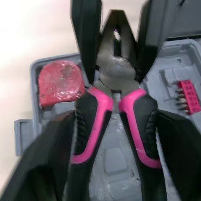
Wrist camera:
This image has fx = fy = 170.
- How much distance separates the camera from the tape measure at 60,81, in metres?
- approx. 0.221 metres
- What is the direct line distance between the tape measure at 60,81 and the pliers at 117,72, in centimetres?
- approx. 13.9 centimetres
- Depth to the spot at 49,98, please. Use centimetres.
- approx. 21.5 centimetres
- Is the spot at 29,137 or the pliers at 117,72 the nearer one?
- the pliers at 117,72
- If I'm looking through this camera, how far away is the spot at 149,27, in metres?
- approx. 0.081 metres
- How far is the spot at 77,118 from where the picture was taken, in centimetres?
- approx. 9.2 centimetres
